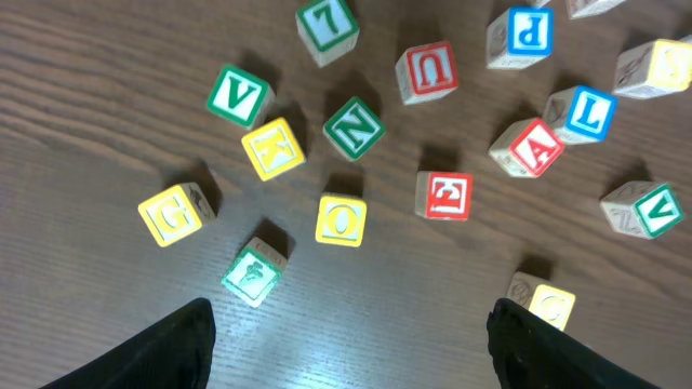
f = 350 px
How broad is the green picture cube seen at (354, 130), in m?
0.031

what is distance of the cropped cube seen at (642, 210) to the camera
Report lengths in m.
0.240

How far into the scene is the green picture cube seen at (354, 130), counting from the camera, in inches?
8.7

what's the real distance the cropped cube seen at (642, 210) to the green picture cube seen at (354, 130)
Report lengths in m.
0.207

